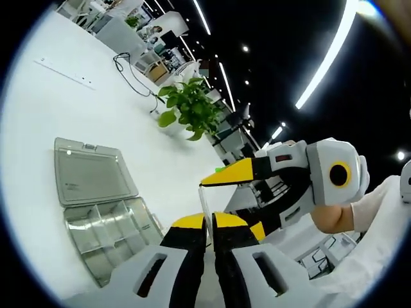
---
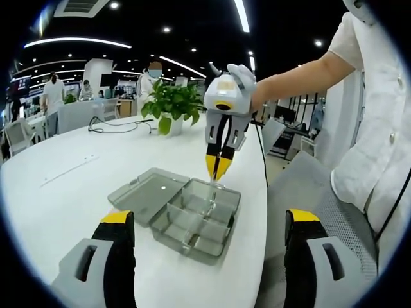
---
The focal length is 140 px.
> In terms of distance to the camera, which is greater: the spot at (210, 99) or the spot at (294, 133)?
The spot at (294, 133) is farther.
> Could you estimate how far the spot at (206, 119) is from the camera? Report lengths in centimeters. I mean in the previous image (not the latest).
That's 62.7 centimeters.
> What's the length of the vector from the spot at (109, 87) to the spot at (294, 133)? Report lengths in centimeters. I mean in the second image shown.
482.8 centimeters
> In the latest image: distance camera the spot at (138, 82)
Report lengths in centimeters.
It's about 130.5 centimeters away.
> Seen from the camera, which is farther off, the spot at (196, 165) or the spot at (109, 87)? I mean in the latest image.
Probably the spot at (109, 87).
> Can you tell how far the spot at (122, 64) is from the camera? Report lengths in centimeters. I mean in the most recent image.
Depth: 365.2 centimeters.
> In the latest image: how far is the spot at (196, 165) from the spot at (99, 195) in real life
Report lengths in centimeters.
31.9 centimeters
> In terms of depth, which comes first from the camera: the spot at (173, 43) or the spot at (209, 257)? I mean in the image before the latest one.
The spot at (209, 257) is the nearer one.
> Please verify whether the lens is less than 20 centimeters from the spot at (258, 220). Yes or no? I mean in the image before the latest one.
yes
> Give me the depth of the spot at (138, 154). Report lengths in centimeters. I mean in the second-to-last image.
That's 36.4 centimeters.
